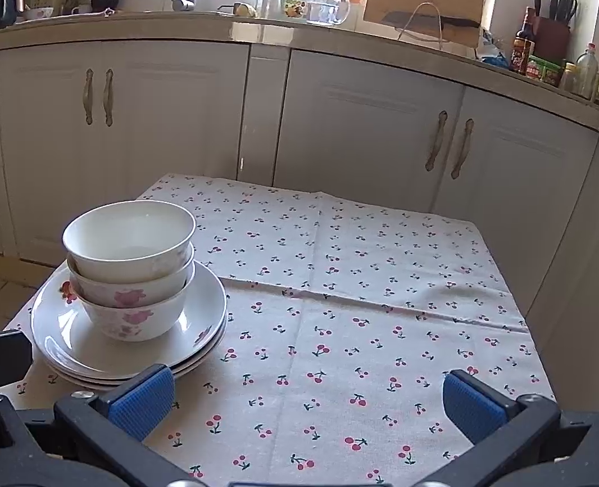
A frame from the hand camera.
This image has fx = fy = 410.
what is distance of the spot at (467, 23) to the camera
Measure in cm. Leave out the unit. 107.6
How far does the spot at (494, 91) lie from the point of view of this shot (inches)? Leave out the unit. 30.3
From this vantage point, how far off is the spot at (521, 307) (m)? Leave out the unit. 1.060
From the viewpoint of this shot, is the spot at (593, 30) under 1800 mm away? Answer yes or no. yes
